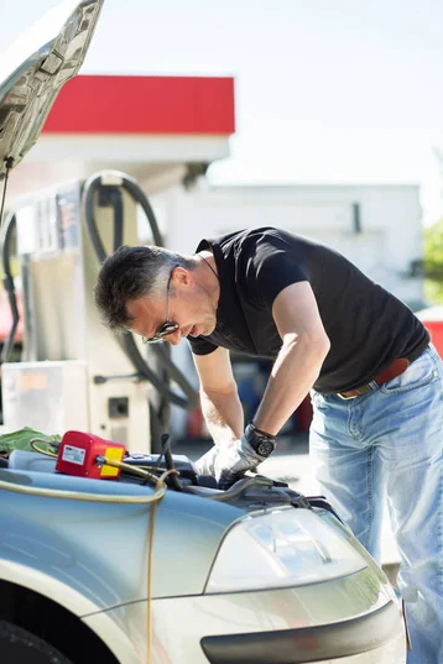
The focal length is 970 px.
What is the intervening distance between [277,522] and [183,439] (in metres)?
12.0

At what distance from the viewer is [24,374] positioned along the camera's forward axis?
242 inches

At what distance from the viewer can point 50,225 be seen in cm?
627

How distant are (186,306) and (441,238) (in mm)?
28249

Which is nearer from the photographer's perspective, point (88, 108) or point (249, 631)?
point (249, 631)

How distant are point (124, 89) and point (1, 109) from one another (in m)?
9.12

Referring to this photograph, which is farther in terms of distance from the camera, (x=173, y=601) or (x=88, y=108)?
(x=88, y=108)

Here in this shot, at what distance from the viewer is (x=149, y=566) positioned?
2144mm

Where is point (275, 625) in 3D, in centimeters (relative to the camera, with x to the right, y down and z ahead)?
(12, 67, 219)

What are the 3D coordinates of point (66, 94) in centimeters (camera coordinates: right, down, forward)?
(-179, -274, 1116)

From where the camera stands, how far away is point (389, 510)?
139 inches

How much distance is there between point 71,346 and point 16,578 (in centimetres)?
415

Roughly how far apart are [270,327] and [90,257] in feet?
9.86

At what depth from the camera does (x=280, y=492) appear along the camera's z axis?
250 centimetres

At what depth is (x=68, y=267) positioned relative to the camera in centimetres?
621

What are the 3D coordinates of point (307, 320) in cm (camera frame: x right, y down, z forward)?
(25, -3, 278)

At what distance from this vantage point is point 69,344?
623 centimetres

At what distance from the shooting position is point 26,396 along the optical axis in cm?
616

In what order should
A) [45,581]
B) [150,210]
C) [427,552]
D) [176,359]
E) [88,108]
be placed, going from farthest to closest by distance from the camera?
[176,359] → [88,108] → [150,210] → [427,552] → [45,581]

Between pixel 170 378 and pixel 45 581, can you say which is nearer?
pixel 45 581

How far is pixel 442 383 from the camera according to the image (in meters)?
3.37

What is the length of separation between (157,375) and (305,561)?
4.08m

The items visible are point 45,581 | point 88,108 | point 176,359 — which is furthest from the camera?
point 176,359
